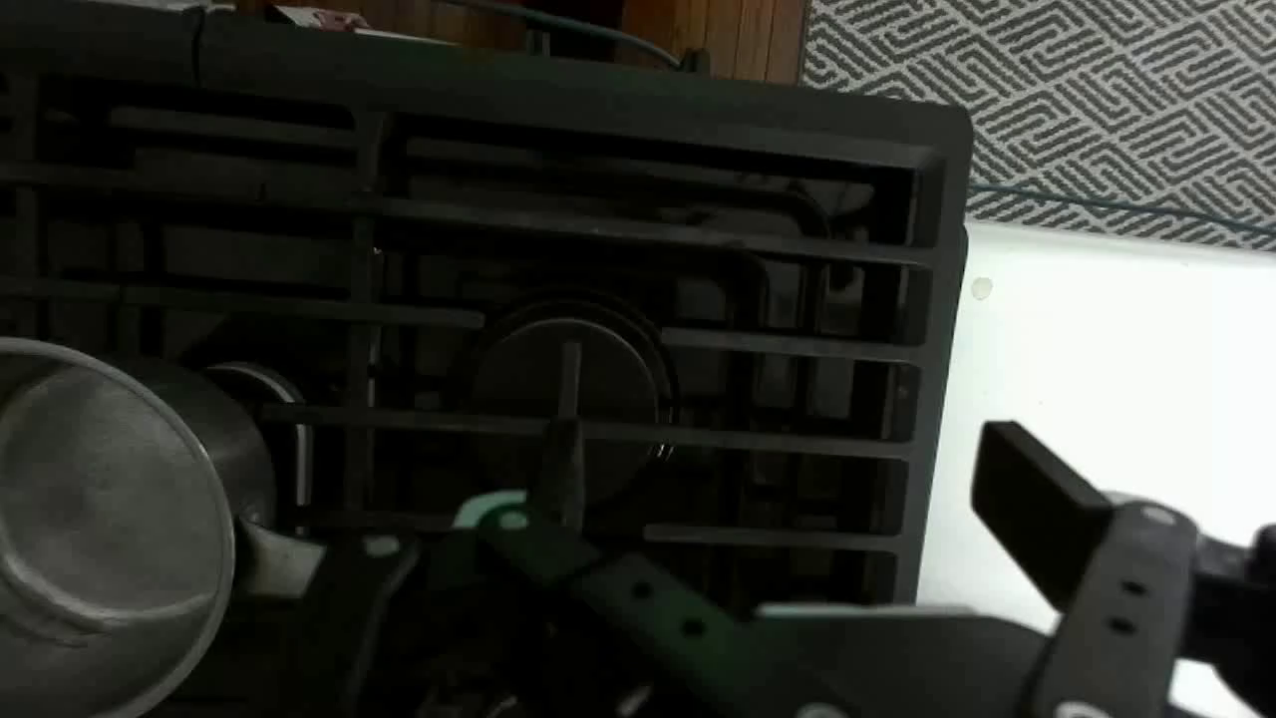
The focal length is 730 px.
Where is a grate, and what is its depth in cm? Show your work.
Location: (321, 205)
Endpoints: (430, 531), (491, 54)
Apparent span = sqrt((491 - 430)^2 + (531 - 54)^2) = 481 px
Physical span: about 23.4 cm
Depth = focal length * physical span / apparent span = 730 * 23.4 / 481 = 35.5 cm
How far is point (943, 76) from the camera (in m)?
1.336
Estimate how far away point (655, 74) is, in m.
0.356
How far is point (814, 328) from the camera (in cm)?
40.3
